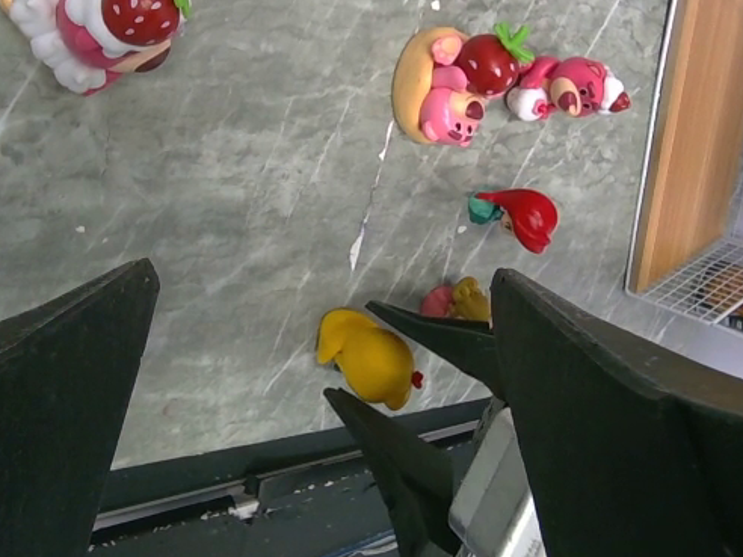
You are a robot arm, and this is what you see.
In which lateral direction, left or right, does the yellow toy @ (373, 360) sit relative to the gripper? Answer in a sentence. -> To grasp the yellow toy @ (373, 360), the jaws have to slide right.
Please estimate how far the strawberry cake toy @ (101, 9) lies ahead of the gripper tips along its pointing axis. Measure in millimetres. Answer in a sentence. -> The gripper's remaining advance to be level with the strawberry cake toy @ (101, 9) is 61 millimetres.
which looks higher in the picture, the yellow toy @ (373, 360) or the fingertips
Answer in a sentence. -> In the picture, the fingertips appear higher than the yellow toy @ (373, 360).
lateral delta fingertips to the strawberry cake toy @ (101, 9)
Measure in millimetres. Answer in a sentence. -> The horizontal offset in the image from the tool tip to the strawberry cake toy @ (101, 9) is 61 millimetres left.
